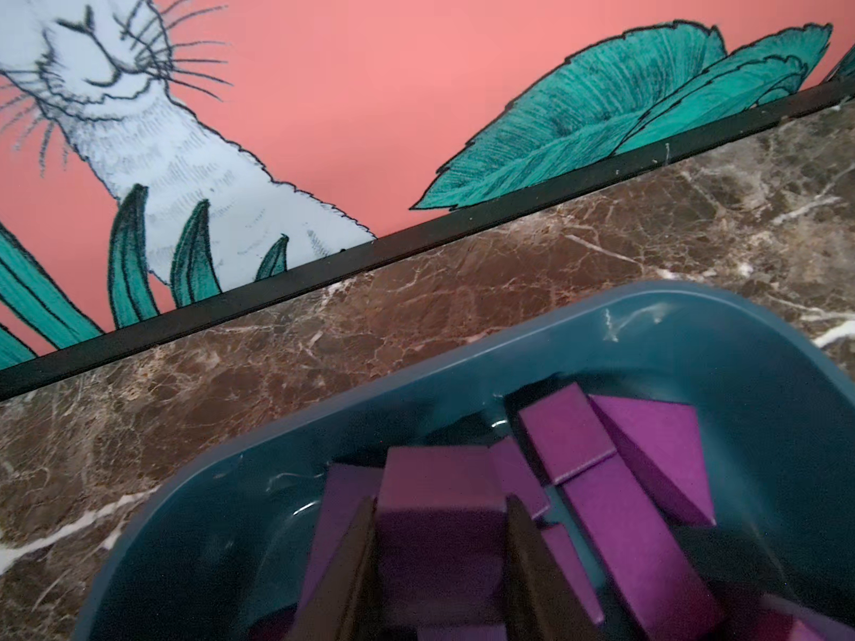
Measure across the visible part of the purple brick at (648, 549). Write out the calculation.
Physical size ≈ 2.8 cm
Opposite edges: (609, 575), (671, 535)
Apparent size = sqrt((671 - 609)^2 + (575 - 535)^2) = 74 px
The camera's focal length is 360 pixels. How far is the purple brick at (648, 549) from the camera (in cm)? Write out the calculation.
Depth = focal length * physical size / apparent size = 360 * 2.8 / 74 = 13.6 cm
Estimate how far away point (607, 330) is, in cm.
14.2
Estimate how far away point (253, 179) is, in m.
0.208
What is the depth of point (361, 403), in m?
0.125
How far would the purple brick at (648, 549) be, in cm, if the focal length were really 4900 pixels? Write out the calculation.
Depth = focal length * physical size / apparent size = 4900 * 2.8 / 74 = 185.4 cm
